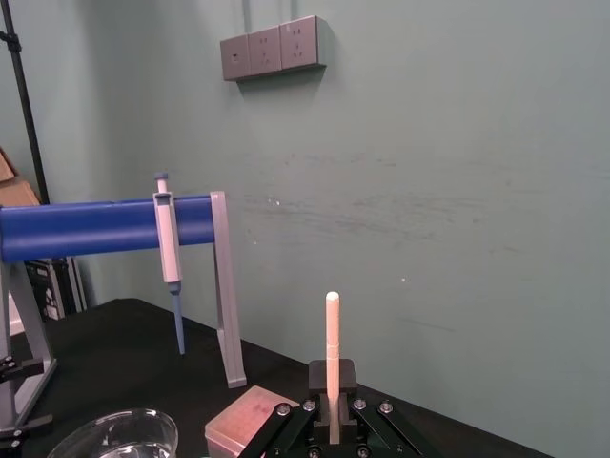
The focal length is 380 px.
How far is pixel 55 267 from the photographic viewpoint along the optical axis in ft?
4.813

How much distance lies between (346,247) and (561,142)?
433 millimetres

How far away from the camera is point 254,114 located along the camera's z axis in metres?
0.886

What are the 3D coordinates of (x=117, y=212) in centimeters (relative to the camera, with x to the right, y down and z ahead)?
(-25.4, -3.0, 49.7)

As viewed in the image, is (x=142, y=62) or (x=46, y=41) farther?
(x=46, y=41)

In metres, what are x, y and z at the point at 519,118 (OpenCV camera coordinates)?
(0.334, -0.184, 0.588)

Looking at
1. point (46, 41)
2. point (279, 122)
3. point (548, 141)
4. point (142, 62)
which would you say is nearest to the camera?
point (548, 141)

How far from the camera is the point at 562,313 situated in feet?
2.008

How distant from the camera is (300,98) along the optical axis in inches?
31.76

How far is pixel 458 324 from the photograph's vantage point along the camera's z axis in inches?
28.24

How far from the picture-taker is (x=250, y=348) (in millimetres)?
641

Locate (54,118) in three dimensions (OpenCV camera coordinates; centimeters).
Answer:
(-99.3, -45.5, 145.4)

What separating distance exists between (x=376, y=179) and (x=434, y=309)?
11.03 inches

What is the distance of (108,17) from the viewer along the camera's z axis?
1122mm

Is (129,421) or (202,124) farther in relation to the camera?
(202,124)

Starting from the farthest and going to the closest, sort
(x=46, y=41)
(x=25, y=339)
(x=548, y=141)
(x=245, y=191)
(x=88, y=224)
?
1. (x=46, y=41)
2. (x=245, y=191)
3. (x=25, y=339)
4. (x=548, y=141)
5. (x=88, y=224)

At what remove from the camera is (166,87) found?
3.424 feet

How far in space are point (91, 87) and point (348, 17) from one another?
981 mm

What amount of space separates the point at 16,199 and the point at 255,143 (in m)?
1.215

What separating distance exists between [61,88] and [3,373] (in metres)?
1.344

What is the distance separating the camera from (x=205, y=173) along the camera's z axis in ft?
3.381

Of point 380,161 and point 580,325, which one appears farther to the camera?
point 380,161

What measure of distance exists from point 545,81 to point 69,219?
0.702 metres
